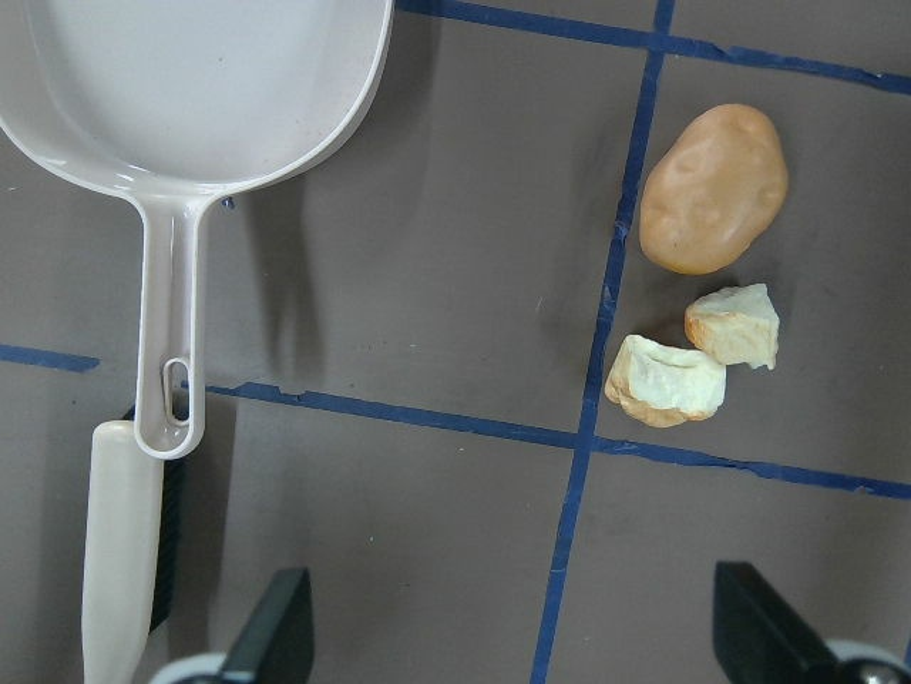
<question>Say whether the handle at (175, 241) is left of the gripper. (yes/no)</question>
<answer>Yes</answer>
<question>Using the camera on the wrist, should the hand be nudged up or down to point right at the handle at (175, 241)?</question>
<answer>Up</answer>
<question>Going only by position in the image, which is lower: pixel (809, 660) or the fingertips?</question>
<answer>Pixel (809, 660)</answer>
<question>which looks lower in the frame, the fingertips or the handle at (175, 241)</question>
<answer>The fingertips</answer>
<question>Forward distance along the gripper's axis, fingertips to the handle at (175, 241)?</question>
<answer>6.6 inches</answer>
